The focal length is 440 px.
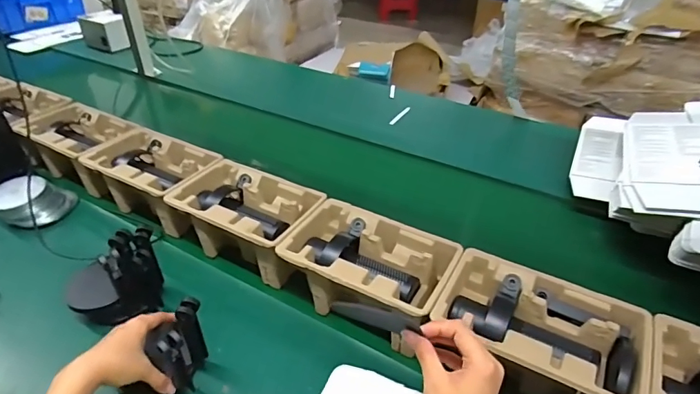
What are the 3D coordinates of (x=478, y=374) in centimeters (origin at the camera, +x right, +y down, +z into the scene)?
(11.2, 15.4, 38.5)

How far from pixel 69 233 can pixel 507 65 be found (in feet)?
3.299

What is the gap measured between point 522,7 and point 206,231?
5.719 feet

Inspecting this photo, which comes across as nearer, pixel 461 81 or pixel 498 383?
pixel 498 383

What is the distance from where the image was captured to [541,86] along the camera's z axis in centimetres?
204.9

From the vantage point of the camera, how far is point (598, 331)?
51.6 cm

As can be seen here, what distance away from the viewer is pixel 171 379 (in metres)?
0.542

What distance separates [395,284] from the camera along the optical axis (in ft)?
1.828

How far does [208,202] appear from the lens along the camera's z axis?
0.710m

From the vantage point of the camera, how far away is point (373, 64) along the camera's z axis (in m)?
2.205

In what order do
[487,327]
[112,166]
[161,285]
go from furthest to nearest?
[112,166], [161,285], [487,327]

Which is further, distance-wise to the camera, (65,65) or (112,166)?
(65,65)

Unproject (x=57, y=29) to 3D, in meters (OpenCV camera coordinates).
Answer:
(-1.136, -0.651, 1.719)

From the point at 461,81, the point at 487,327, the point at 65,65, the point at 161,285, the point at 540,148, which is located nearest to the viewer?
the point at 487,327

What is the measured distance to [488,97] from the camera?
2254 mm

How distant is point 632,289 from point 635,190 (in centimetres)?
19.9

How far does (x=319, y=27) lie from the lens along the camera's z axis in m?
2.752

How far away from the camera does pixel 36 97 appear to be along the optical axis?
1008 millimetres

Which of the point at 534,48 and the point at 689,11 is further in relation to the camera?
the point at 534,48

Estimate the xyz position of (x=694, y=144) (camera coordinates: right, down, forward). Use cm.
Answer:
(62.7, -9.6, 80.5)

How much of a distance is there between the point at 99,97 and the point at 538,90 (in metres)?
1.904

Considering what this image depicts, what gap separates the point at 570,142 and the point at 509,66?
0.231 meters

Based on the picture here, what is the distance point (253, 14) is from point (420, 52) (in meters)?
1.060
